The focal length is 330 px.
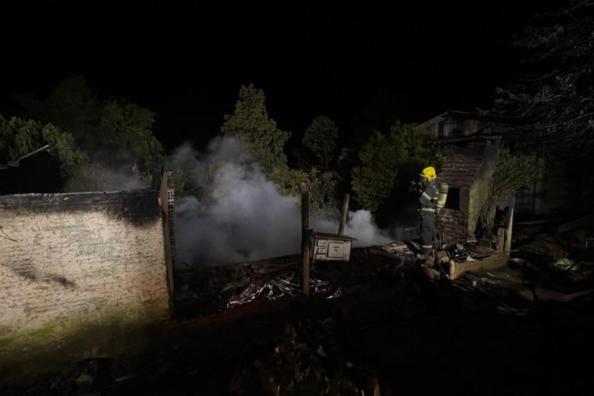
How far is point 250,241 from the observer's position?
13047 mm

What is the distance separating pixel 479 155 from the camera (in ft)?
37.5

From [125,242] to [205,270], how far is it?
2.96m

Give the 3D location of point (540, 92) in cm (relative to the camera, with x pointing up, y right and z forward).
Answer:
(318, 734, 999)

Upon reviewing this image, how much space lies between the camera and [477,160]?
11273 millimetres

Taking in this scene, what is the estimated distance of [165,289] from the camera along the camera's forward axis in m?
6.66

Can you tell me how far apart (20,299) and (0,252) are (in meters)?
0.88

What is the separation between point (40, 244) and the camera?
5.80m

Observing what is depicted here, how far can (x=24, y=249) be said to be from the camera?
573 centimetres

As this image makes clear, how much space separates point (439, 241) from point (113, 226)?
9.33m

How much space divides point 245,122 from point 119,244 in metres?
12.7

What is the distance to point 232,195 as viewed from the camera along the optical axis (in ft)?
55.8

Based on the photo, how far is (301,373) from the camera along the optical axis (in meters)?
5.36

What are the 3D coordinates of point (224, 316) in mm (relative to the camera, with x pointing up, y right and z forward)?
(-2619, -1596, 7301)

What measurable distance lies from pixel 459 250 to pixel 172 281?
810 cm

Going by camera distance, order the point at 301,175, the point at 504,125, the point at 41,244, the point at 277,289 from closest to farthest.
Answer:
the point at 41,244 < the point at 277,289 < the point at 504,125 < the point at 301,175

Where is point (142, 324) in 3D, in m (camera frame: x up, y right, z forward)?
(-2.50, -3.07, 6.57)

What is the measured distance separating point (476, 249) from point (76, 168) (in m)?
13.1

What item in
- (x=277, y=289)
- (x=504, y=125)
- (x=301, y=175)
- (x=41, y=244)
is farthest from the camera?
(x=301, y=175)

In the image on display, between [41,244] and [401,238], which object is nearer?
[41,244]

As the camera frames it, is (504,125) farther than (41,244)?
Yes

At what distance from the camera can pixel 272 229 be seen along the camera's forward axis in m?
14.4

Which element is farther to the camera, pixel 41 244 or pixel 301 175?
pixel 301 175
